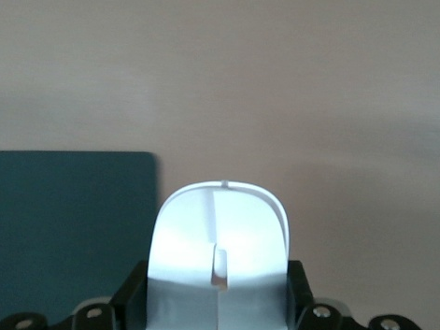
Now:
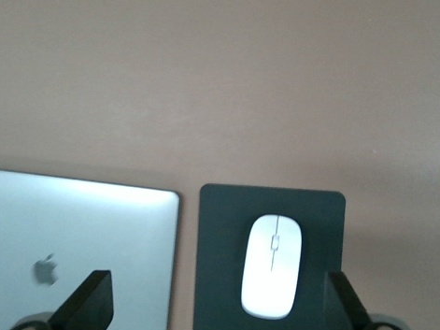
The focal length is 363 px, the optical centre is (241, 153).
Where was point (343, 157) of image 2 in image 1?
[156, 107]
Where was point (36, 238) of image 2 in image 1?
out of view
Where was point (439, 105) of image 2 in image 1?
[279, 28]
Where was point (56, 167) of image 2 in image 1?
out of view
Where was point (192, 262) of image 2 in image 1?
out of view
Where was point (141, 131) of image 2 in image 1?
out of view
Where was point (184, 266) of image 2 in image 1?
out of view
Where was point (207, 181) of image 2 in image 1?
out of view
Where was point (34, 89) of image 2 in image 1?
out of view
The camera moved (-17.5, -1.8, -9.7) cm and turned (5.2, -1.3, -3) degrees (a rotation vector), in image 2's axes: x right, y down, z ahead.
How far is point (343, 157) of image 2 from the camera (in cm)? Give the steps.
Same point in image 1: (156, 107)
Lens distortion: small
With the camera's turn undone = (156, 107) rotated by (-5.2, 1.3, 3) degrees = (167, 136)
Parallax in x = 167 - 343 = -176 px
Pixels from centre = 167 - 241 = -74 px
Depth = (focal length * move right - pixels from centre * move ahead) / parallax = (363 * (-17.5) - (-74) * (-9.7)) / (-176) = (-6352.5 - 717.8) / (-176) = -7070.3 / (-176) = 40.2 cm
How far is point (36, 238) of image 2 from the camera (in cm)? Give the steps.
Same point in image 1: out of view, so can't triangulate
Depth ~ 42.4 cm
